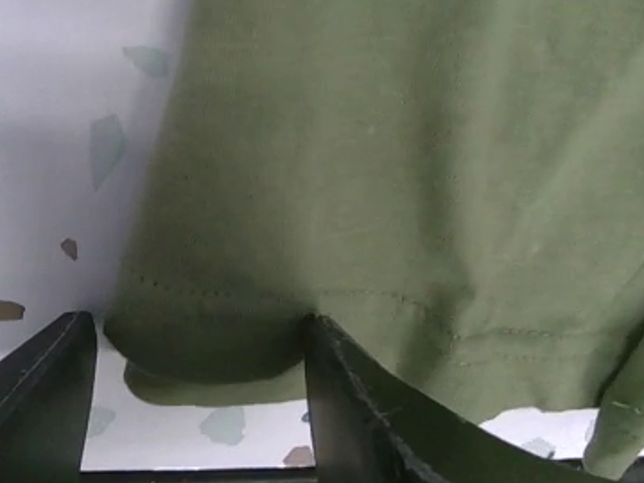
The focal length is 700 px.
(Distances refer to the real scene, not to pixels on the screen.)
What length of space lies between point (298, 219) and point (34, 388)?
61 mm

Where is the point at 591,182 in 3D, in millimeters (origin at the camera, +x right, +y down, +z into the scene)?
(56, -13, 154)

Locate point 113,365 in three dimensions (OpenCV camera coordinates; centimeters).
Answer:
(-4.7, 2.8, 15.5)

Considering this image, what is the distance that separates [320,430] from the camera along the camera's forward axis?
0.123m

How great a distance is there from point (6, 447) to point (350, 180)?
0.081 meters

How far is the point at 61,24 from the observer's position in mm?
109

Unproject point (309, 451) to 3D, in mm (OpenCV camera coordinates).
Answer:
(-4, 57, 193)

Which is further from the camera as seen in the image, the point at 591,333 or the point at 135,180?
the point at 591,333

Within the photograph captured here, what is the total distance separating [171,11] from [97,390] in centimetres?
9.0

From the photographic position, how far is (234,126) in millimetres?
124

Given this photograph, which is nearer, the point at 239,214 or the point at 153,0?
the point at 153,0

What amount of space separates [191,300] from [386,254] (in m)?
0.042

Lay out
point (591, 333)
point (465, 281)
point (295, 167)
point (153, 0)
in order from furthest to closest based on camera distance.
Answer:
point (591, 333), point (465, 281), point (295, 167), point (153, 0)

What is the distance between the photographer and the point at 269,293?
14.7cm

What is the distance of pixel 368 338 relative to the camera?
163 millimetres

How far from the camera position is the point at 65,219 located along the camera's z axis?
0.130 metres

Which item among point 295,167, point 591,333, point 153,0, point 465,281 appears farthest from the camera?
point 591,333

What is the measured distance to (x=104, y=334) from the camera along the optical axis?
0.148 m

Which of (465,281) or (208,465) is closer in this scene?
(465,281)

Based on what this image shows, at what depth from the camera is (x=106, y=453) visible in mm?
171

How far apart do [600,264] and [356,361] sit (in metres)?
0.077

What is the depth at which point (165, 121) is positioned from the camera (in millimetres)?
122

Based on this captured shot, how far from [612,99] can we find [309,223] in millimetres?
64
